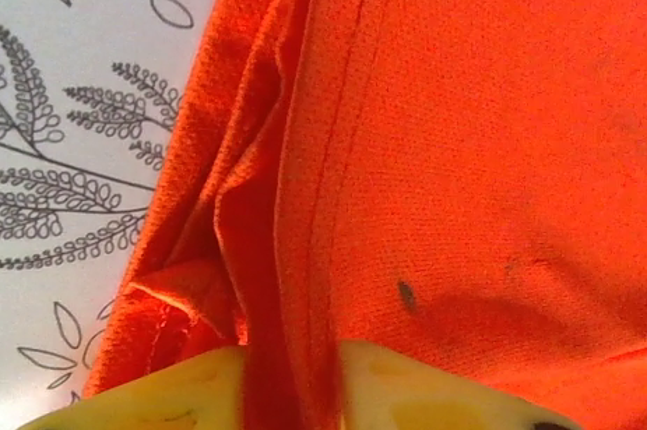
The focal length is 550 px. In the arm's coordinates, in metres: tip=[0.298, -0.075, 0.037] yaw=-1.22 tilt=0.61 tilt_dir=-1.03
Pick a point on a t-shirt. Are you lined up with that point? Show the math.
T-shirt: at (461, 115)
Where the gripper would land if lowered straight down: (294, 370)
Offset right in the picture ≈ 0.059 m
Offset up in the picture ≈ 0.033 m
Picture right, in the arm's axes = (cos(yaw), sin(yaw)) = (cos(-1.22), sin(-1.22)) = (0.344, -0.939)
Picture up, in the arm's axes = (-sin(yaw), cos(yaw)) = (0.939, 0.344)
Move = offset right · picture right + offset up · picture up = 0.059 · (0.344, -0.939) + 0.033 · (0.939, 0.344) = (0.051, -0.044) m
New position = tip + move = (0.298, -0.075) + (0.051, -0.044) = (0.349, -0.119) m
Length of the move = √(0.051² + (-0.044)²) = 0.067 m
Lined up (within 0.02 m)? 0.067 ≥ 0.02, so no
